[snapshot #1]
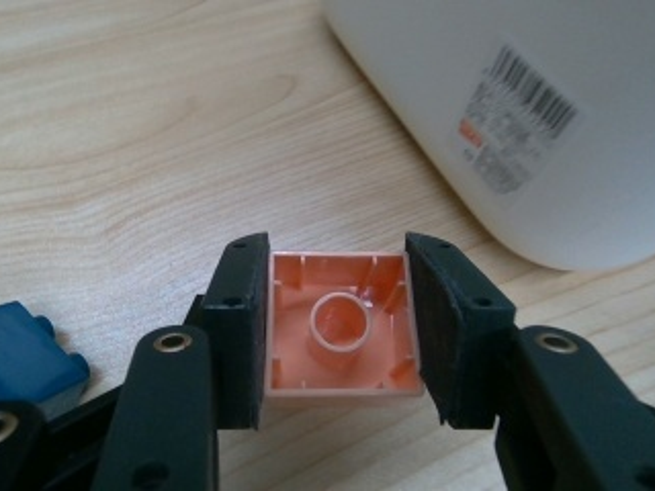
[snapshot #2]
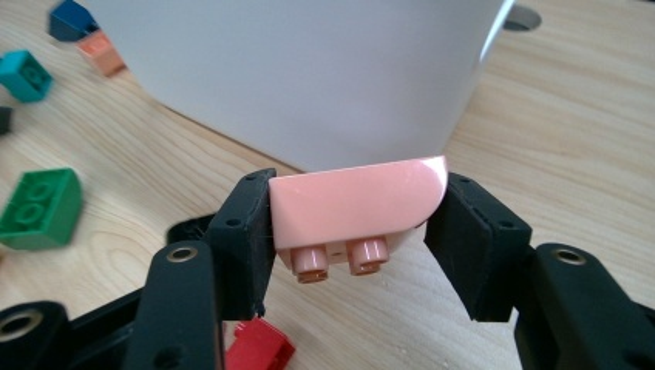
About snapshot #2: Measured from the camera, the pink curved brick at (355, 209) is 0.087 m away.
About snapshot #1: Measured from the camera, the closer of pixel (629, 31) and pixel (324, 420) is pixel (629, 31).
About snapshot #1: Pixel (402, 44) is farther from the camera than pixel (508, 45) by 0.037 m.
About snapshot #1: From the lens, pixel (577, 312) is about 0.151 m away.
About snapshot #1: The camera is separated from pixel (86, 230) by 0.141 m.
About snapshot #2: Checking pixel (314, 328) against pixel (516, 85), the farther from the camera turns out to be pixel (516, 85).
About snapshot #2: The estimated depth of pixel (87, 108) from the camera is 0.288 m.
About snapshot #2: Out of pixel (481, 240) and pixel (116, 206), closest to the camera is pixel (481, 240).
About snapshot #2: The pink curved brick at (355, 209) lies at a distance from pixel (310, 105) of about 0.088 m.
